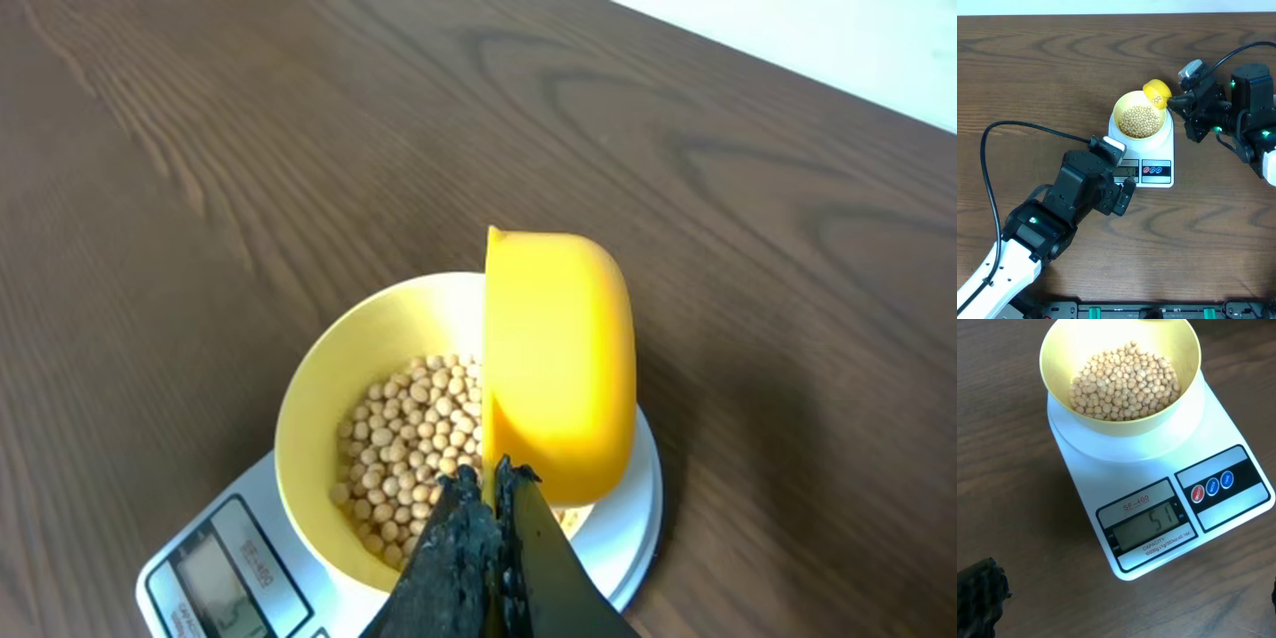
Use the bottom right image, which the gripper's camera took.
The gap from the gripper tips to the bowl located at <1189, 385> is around 0.156 m.
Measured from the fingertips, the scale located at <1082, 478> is 0.158 m away.
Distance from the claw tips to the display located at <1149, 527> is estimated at 0.138 m.
